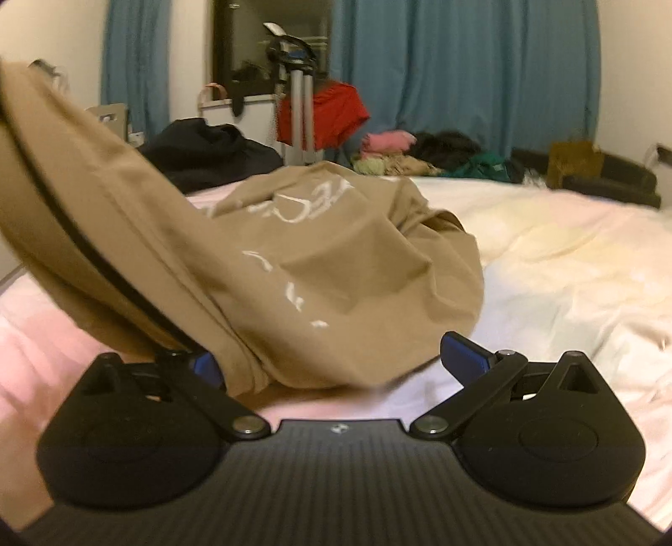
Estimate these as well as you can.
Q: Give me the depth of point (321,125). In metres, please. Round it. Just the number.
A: 1.2
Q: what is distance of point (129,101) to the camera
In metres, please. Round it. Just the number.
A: 1.4
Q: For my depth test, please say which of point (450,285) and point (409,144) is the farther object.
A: point (409,144)
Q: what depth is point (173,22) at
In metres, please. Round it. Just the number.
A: 1.3
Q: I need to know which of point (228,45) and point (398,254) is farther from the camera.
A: point (228,45)
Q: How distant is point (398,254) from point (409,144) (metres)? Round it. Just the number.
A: 1.3
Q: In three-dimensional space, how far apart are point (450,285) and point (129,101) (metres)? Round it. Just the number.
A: 2.1
